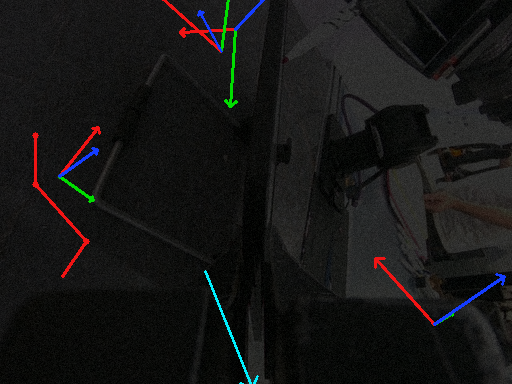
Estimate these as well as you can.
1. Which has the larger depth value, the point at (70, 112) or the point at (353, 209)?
the point at (353, 209)
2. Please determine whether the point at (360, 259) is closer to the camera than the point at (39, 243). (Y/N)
N
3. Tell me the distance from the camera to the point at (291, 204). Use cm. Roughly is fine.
approximately 38 centimetres
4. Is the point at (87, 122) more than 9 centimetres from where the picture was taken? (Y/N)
Y
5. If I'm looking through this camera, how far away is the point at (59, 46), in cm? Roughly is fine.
approximately 20 centimetres
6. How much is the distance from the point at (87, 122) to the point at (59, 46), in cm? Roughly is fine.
approximately 5 centimetres
